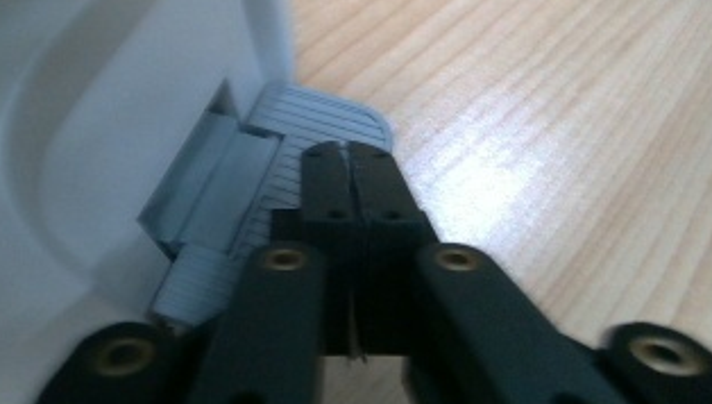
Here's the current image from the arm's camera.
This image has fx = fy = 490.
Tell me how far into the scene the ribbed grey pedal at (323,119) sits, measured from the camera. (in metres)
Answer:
0.130 metres
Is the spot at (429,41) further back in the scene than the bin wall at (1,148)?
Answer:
Yes
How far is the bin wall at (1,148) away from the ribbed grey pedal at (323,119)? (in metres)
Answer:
0.083 metres
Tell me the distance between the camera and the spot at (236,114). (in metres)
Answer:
0.124 metres
